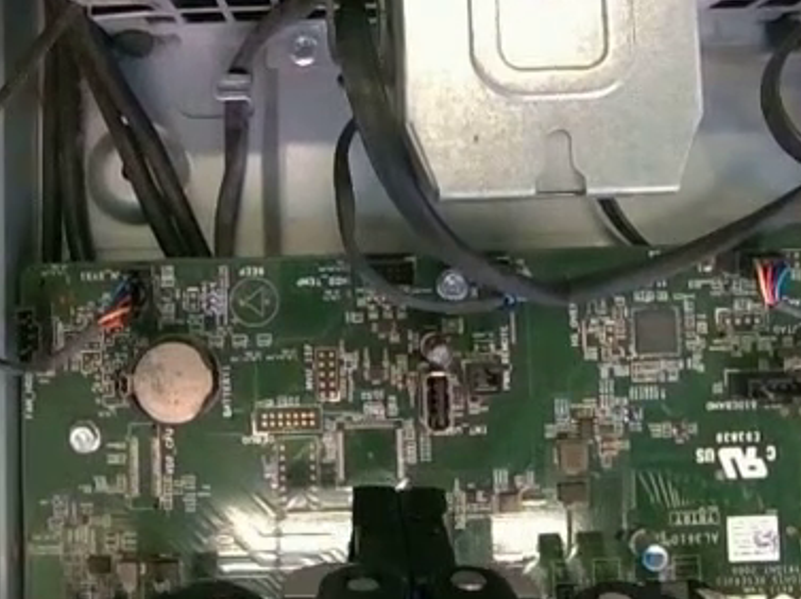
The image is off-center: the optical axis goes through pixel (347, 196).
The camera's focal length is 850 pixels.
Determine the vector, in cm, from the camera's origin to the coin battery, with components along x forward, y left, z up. [20.8, 4.2, -4.5]
